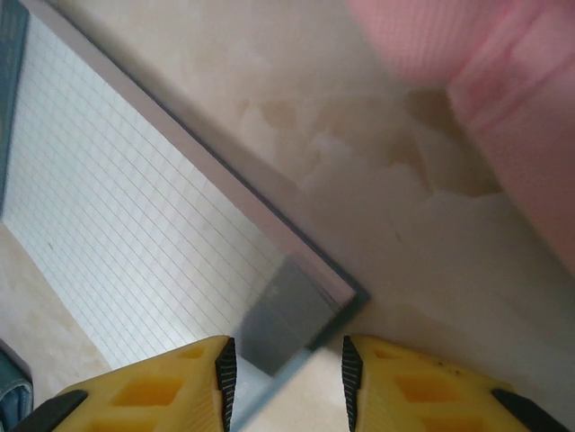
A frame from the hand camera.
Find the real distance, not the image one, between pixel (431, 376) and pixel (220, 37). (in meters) 0.095 m.
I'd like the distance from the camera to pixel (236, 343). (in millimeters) 116 mm.
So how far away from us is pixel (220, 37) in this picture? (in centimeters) 9.4 cm.
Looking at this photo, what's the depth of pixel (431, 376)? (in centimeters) 7.0 cm.
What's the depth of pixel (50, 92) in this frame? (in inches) 5.0 in.
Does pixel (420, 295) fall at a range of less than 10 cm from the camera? Yes.
